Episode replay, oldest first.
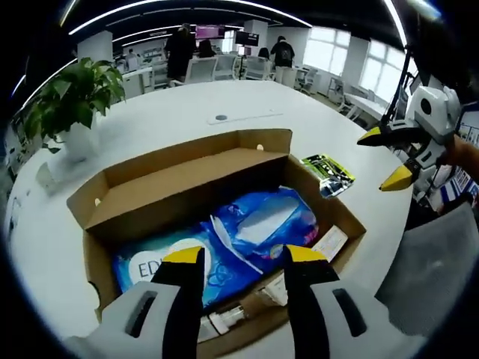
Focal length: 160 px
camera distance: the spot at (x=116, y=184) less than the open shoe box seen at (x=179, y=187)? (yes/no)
No

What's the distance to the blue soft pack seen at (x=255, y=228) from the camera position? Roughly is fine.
About 0.18 meters

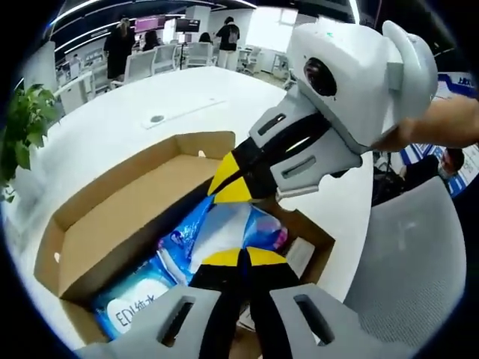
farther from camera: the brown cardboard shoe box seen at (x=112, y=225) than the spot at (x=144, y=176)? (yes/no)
No

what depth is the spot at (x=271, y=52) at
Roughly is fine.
About 3.78 meters

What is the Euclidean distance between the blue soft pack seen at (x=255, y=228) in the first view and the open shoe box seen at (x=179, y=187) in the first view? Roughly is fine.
About 0.10 meters

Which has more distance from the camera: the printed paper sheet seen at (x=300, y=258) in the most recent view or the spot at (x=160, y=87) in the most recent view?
The spot at (x=160, y=87) in the most recent view

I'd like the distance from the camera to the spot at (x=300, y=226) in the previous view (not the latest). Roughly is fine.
About 0.18 meters

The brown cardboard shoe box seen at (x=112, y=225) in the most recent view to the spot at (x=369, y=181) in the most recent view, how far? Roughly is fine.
About 0.59 meters

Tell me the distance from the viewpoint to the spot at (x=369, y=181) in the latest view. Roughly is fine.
About 0.38 meters

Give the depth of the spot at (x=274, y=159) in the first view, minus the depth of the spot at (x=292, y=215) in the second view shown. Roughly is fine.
0.04 meters

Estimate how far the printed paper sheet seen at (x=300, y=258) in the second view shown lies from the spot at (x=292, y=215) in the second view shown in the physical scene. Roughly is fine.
About 0.05 meters

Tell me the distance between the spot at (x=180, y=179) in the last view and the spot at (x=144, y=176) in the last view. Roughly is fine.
About 0.10 meters

